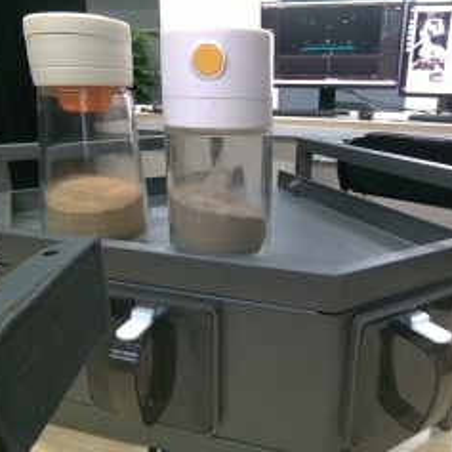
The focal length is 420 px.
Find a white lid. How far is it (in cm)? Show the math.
Position in the image: (79, 42)
Edges: (27, 48), (129, 50)
Size in pixels = √((129 − 27)² + (50 − 48)²) = 102 px
Physical size ≈ 6.0 cm
Depth = focal length × physical size ÷ size in pixels = 420 × 6.0 ÷ 102 = 24.7 cm
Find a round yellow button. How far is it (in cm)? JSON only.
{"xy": [208, 54], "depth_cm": 21.1}
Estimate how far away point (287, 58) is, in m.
1.874
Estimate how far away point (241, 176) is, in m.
0.230
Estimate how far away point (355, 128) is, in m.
1.532
